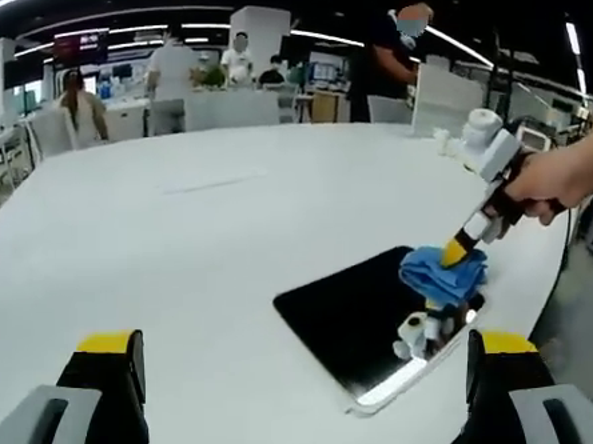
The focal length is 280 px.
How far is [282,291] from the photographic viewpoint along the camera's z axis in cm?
32.7

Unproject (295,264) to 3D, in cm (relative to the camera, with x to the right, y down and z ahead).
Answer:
(-0.1, 5.7, 37.4)

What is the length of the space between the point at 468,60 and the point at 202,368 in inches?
221.72

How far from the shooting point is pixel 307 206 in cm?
54.1

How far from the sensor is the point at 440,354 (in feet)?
0.779

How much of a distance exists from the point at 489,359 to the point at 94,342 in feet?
0.461

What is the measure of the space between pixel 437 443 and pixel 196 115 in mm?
1301

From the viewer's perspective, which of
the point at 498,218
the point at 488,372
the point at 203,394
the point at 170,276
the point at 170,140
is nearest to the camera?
the point at 488,372

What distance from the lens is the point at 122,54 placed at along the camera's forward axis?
3592mm

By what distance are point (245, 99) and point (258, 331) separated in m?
1.197

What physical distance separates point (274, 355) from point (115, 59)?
5429 millimetres

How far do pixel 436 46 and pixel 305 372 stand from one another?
5.387 metres

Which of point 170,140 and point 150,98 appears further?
point 150,98

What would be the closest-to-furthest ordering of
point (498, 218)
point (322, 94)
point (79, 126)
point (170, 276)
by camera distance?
point (498, 218) → point (170, 276) → point (79, 126) → point (322, 94)

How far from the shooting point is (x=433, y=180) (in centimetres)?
74.6

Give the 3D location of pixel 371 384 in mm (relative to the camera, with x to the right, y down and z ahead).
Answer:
(66, 143, 214)

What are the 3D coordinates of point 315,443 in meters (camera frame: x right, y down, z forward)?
(0.014, 0.169, 0.168)

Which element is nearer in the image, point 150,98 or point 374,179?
point 374,179

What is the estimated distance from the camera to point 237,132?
1162mm

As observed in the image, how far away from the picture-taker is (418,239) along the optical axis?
0.445 meters

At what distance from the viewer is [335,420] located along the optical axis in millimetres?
186

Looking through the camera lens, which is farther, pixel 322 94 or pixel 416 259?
pixel 322 94

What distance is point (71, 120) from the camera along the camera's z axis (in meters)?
1.304
